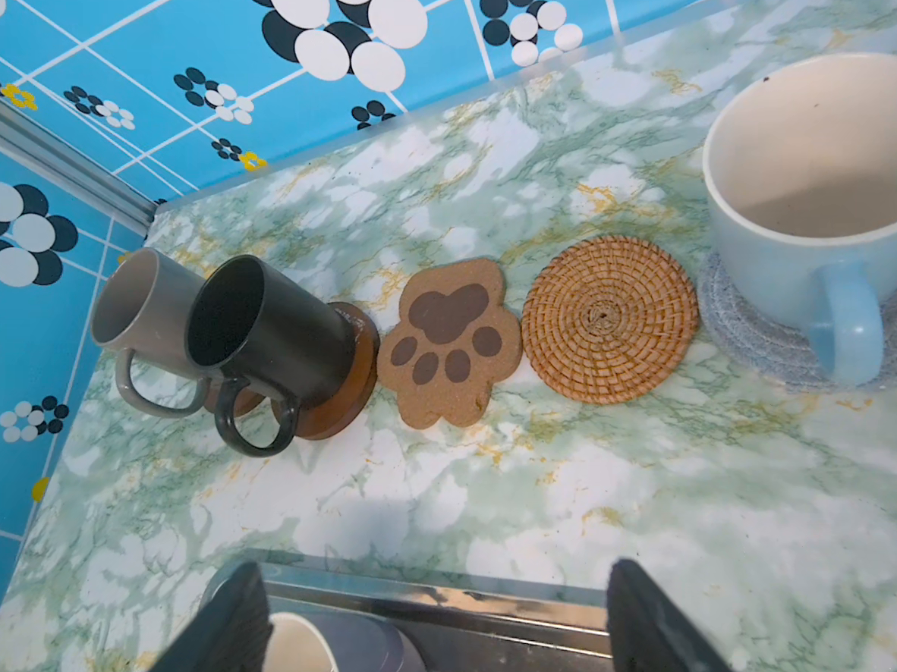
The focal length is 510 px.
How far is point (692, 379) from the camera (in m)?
0.285
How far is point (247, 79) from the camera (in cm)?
55.6
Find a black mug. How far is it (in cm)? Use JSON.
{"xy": [265, 337], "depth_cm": 33.7}
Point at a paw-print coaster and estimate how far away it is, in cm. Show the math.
Pixel: (451, 346)
Edges: (444, 266), (452, 424)
Span in pixels = sqrt((452 - 444)^2 + (424 - 266)^2) = 158 px
Real span: about 11.6 cm
Distance from the camera = focal length * real span / span in pixels = 510 * 11.6 / 158 = 37.4 cm
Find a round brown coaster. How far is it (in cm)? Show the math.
Pixel: (609, 318)
Edges: (546, 382), (671, 257)
Span in pixels = sqrt((671 - 546)^2 + (382 - 257)^2) = 177 px
Real span: about 10.5 cm
Distance from the camera = focal length * real span / span in pixels = 510 * 10.5 / 177 = 30.3 cm
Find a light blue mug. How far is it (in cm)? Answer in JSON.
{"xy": [841, 147], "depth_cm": 22.9}
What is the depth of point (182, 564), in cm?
42.5
